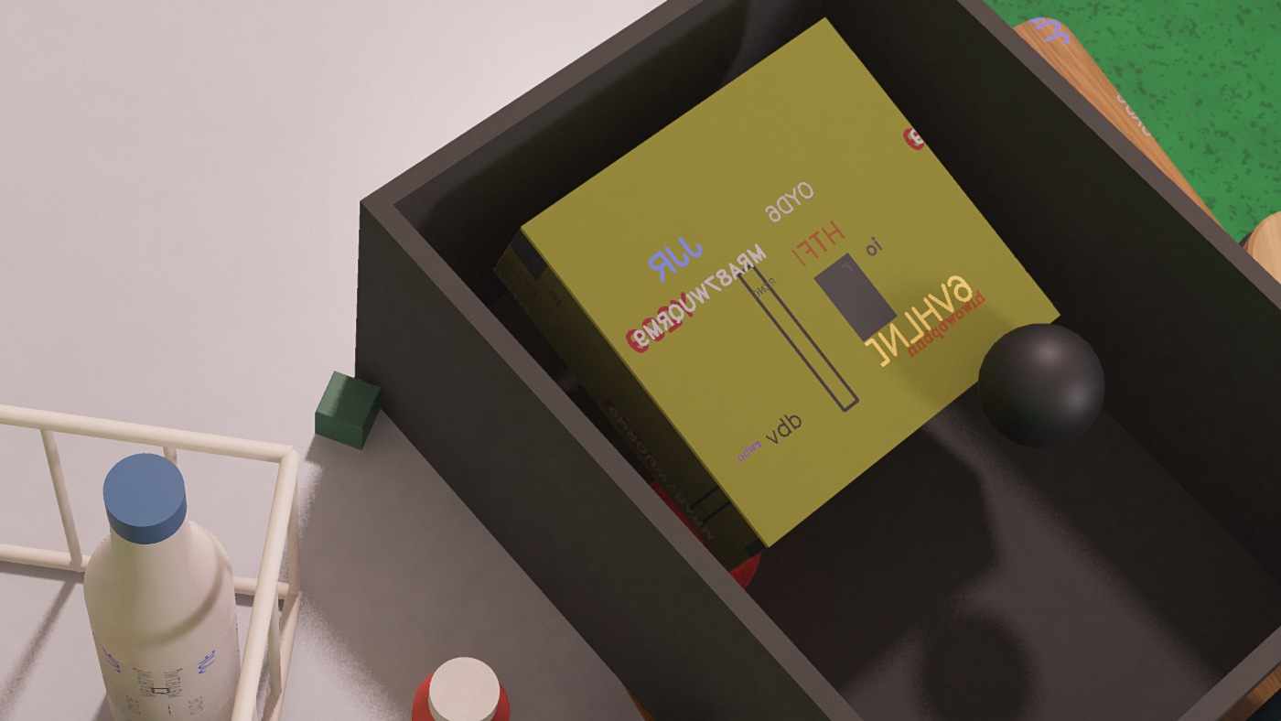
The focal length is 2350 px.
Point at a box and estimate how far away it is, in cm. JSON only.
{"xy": [771, 292], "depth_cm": 105.2}
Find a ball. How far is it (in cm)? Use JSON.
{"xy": [1040, 385], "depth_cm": 102.4}
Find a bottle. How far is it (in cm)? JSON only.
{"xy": [161, 601], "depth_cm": 92.5}
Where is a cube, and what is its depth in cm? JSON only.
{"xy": [348, 410], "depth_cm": 113.0}
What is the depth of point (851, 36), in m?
1.192
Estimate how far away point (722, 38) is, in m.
1.139
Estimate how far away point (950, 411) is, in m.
1.194
